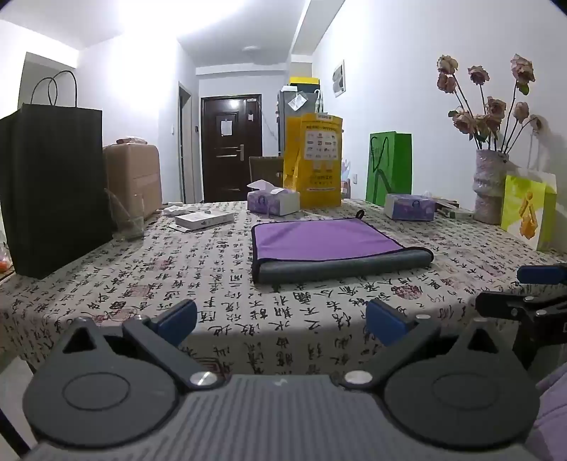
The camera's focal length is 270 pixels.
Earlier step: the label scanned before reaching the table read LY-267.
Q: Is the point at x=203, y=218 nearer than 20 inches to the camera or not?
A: No
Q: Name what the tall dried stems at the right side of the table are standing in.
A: vase
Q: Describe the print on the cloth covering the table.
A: dark script-like writing on a pale background
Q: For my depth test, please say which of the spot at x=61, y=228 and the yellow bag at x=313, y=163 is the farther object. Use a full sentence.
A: Of the spot at x=61, y=228 and the yellow bag at x=313, y=163, the one farther from the camera is the yellow bag at x=313, y=163.
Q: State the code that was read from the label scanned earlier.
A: LY-267
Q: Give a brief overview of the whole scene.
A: A long table covered with a printed cloth stands in a white-walled room, with a dark door in the background. On it are a purple cloth on a dark mat, several upright bags, some boxes and a vase of dried flowers. Dark gripper parts are visible in the foreground.
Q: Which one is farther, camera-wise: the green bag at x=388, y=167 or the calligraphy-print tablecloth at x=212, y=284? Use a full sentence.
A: Between the green bag at x=388, y=167 and the calligraphy-print tablecloth at x=212, y=284, the greater distance from the camera belongs to the green bag.
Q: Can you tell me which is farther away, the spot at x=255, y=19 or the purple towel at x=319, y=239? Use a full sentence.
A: Between the spot at x=255, y=19 and the purple towel at x=319, y=239, the greater distance from the camera belongs to the spot at x=255, y=19.
